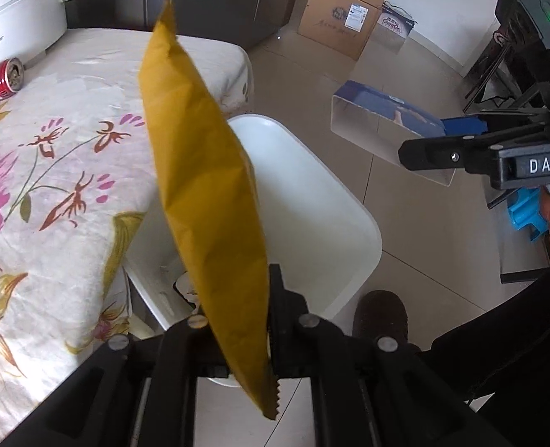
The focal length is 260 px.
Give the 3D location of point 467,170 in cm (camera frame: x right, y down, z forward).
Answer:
(10.5, -2.6, 10.8)

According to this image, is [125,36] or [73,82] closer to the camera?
[73,82]

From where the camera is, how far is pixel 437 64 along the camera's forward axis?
1601 millimetres

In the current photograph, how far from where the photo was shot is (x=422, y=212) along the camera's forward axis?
26.36 inches

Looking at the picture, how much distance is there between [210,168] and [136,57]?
278 mm

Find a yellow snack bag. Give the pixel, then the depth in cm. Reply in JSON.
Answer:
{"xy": [207, 196], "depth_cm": 6.2}

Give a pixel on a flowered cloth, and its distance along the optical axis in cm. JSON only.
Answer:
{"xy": [36, 196], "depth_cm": 13.0}

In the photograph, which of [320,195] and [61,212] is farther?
[320,195]

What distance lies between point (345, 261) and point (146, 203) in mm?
233

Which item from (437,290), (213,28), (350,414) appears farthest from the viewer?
(437,290)

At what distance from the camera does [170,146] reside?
0.193 ft

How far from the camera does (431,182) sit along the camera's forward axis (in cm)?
75.0

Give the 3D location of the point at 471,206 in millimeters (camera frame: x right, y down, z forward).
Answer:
(763, -52, 782)

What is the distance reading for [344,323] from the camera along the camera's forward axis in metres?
0.484

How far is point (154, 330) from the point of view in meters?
0.373

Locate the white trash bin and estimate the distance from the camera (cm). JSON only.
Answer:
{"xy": [328, 217], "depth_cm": 30.4}

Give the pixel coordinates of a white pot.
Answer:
(6, 32)

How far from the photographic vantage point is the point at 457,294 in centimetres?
58.7

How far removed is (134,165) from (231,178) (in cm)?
13.7

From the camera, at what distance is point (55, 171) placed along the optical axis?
0.468 feet

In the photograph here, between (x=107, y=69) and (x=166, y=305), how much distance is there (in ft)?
0.850
